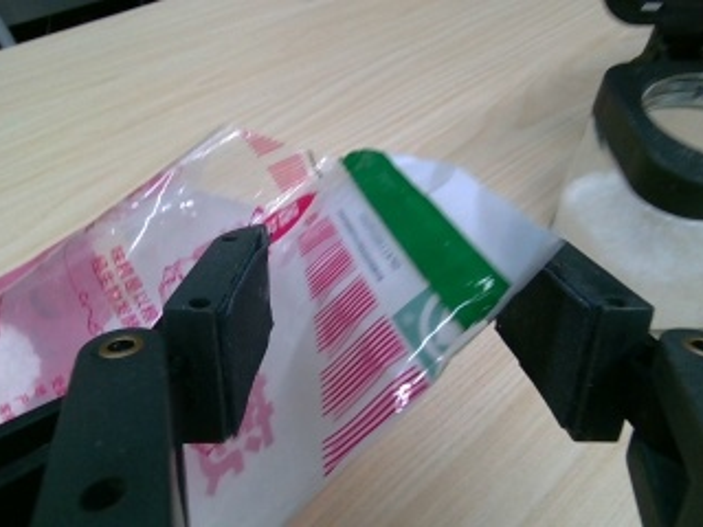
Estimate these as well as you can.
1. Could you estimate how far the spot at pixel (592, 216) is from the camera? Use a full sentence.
The spot at pixel (592, 216) lies at roughly 18.7 cm from the camera.
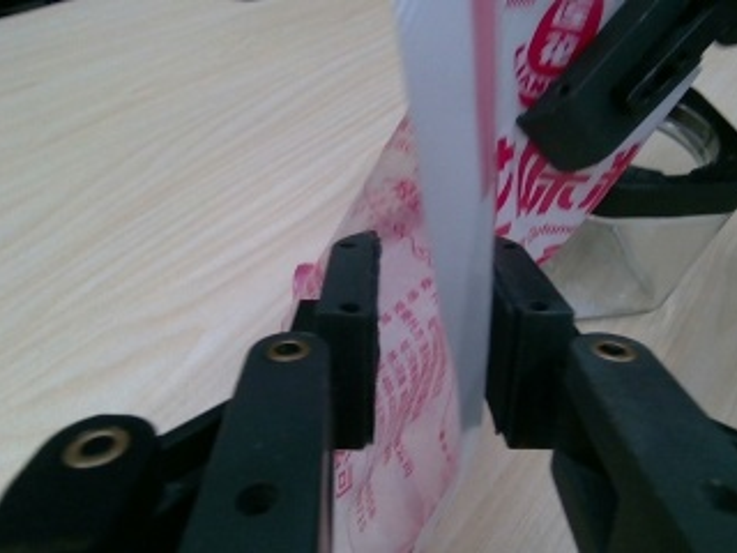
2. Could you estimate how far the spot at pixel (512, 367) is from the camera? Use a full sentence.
The spot at pixel (512, 367) lies at roughly 7.9 cm from the camera.
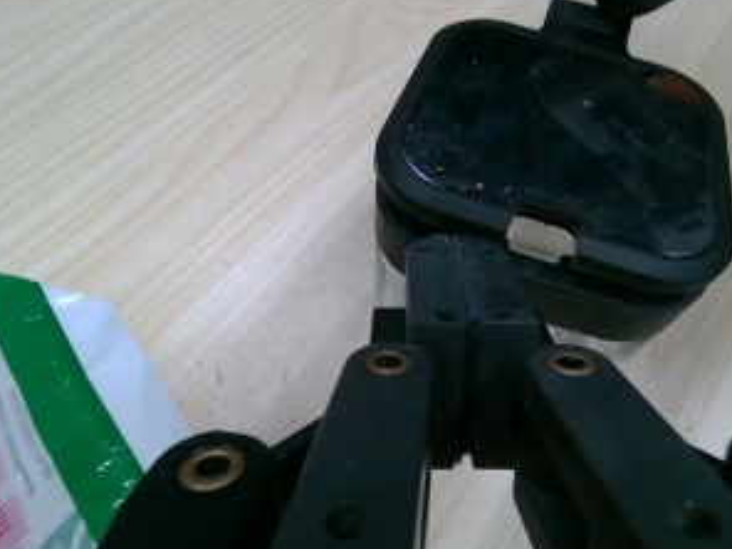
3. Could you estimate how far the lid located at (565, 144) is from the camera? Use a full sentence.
The lid located at (565, 144) lies at roughly 11.9 cm from the camera.
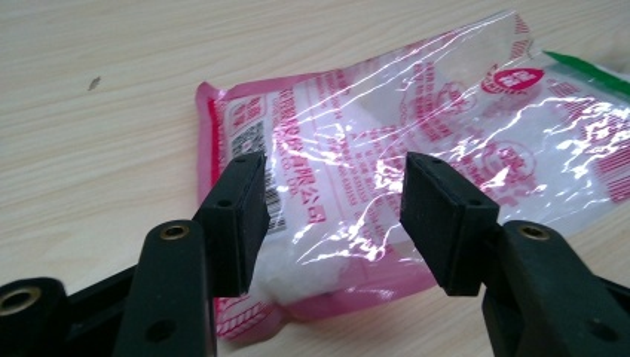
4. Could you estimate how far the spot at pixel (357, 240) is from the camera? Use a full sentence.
The spot at pixel (357, 240) lies at roughly 13.1 cm from the camera.
